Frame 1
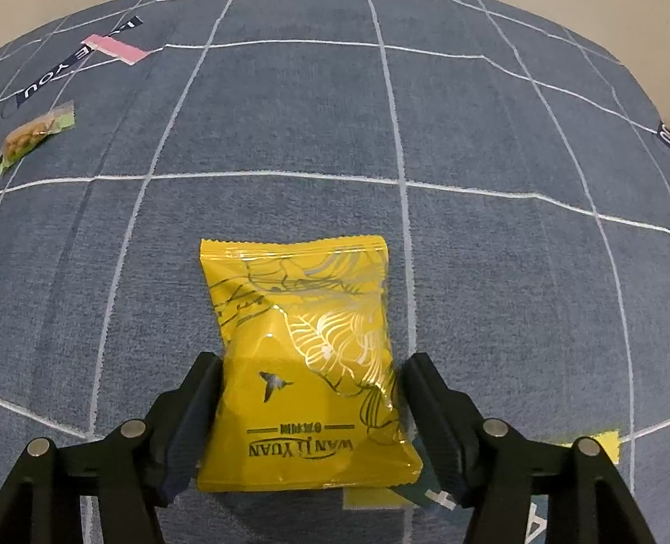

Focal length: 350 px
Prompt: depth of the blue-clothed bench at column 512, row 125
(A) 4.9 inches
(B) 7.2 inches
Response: (B)

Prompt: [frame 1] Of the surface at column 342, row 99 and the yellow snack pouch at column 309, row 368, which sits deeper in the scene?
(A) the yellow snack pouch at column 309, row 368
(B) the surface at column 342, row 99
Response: (B)

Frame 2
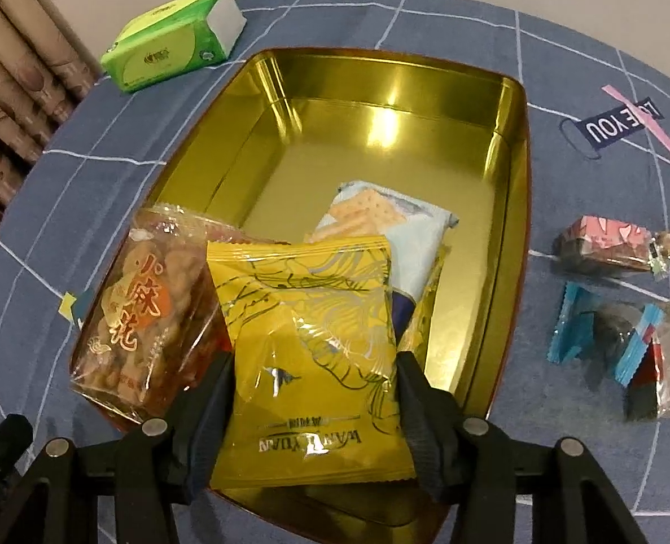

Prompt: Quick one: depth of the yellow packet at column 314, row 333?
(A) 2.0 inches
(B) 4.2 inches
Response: (B)

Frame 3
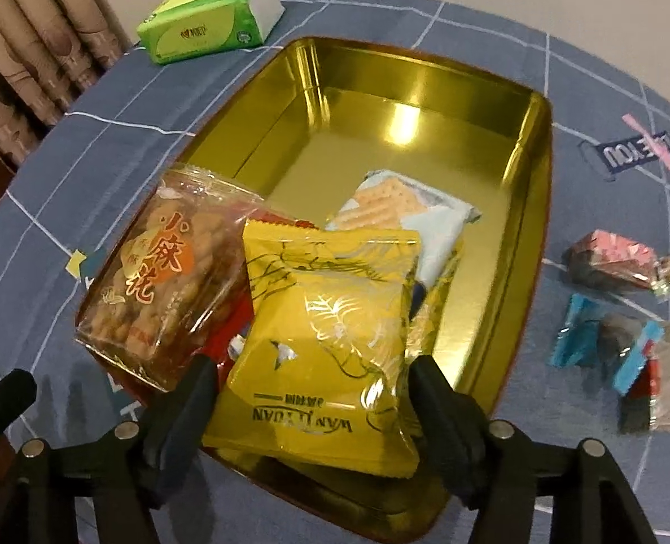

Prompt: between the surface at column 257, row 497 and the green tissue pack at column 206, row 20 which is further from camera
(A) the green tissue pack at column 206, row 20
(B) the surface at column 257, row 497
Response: (A)

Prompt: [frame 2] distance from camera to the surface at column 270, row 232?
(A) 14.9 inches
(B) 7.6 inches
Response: (B)

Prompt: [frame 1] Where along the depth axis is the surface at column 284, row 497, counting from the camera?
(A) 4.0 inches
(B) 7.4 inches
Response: (A)

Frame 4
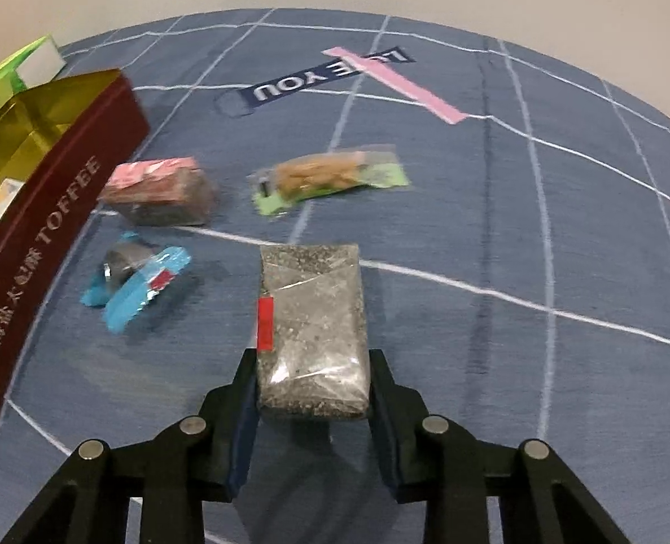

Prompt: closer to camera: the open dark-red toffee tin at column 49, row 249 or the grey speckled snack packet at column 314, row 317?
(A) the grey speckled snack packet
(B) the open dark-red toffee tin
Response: (A)

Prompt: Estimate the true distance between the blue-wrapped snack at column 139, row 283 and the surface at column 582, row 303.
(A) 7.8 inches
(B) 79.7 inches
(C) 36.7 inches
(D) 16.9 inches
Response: (A)

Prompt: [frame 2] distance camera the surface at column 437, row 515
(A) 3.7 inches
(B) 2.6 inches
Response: (A)

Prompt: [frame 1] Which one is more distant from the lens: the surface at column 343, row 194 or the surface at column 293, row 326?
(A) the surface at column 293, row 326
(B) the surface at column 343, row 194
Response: (B)

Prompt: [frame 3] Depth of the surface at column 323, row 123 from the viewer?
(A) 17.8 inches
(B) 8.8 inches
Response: (B)

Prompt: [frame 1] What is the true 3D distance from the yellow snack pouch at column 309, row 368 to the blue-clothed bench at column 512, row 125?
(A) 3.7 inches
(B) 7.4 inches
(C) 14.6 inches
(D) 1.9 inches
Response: (B)

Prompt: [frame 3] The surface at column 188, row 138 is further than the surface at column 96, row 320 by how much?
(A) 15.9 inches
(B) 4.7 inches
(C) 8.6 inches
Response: (B)

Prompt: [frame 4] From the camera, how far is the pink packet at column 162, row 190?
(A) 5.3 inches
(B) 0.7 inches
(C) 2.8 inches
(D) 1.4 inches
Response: (A)

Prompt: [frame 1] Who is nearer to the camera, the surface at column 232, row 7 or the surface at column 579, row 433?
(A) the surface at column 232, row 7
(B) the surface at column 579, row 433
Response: (B)

